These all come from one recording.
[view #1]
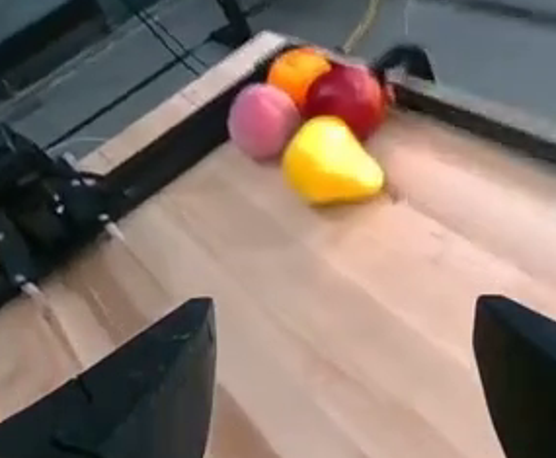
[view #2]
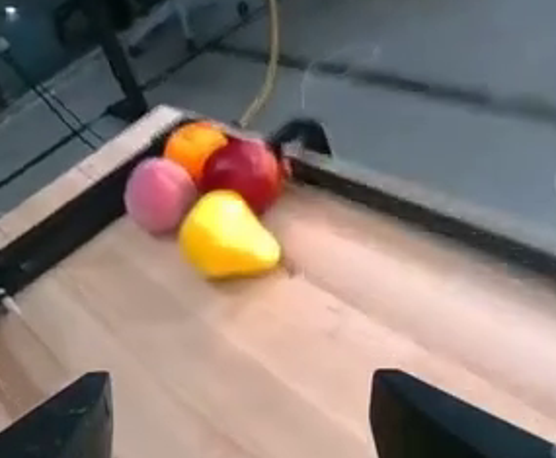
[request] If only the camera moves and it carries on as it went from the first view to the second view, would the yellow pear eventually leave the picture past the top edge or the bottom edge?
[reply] the bottom edge
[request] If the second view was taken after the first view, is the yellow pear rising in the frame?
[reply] no
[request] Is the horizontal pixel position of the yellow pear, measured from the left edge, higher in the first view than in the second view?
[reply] yes
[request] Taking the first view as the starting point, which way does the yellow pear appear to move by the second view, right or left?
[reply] left
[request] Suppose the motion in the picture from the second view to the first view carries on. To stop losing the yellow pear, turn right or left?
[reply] right
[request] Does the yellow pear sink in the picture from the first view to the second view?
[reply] yes
